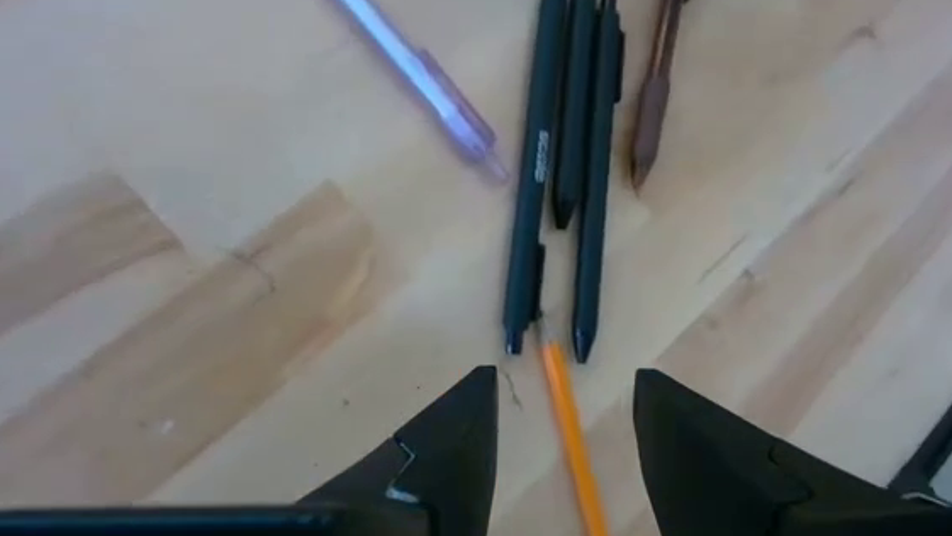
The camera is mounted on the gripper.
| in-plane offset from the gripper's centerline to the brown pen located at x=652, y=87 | Right: 4.4 cm, then up: 5.9 cm |
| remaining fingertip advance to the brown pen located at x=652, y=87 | 14.3 cm |
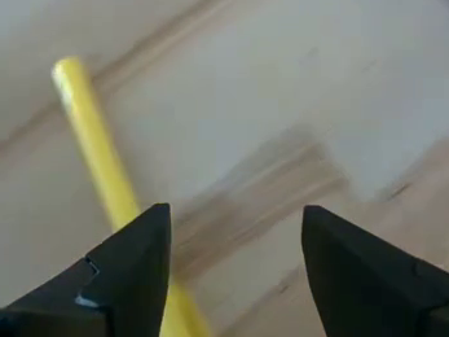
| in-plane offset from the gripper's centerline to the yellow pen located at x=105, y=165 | Left: 4.1 cm, then up: 0.2 cm |
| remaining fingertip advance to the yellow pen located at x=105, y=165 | 3.3 cm |
